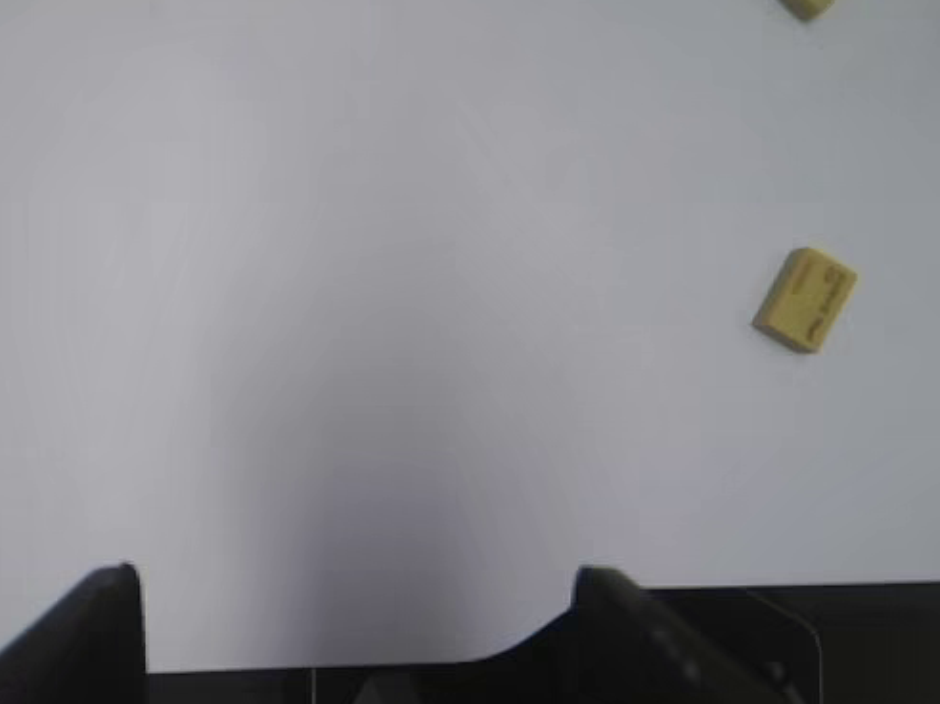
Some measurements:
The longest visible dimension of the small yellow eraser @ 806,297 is 3 cm.
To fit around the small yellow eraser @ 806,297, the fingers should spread 2 cm.
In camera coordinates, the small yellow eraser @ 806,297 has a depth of 33 cm.
